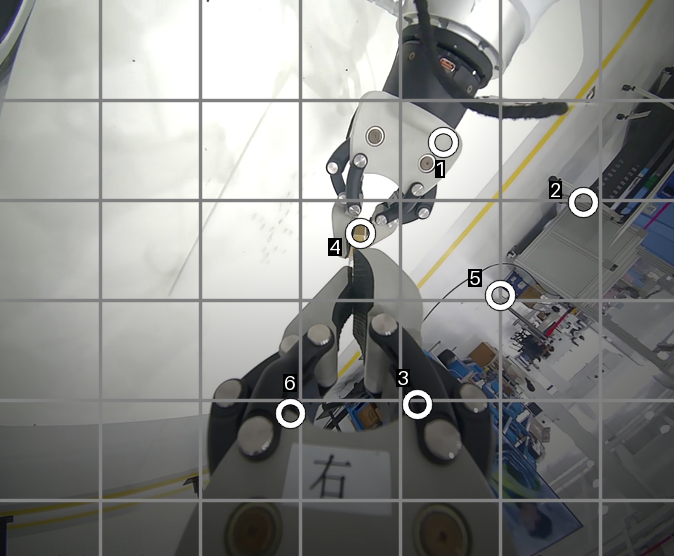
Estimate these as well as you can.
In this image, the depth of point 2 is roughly 233.0 cm.
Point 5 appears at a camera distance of 373.6 cm.
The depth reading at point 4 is 17.9 cm.
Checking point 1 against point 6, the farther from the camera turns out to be point 1.
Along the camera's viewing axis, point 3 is 6.5 cm out.
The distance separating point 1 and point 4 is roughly 7.8 cm.
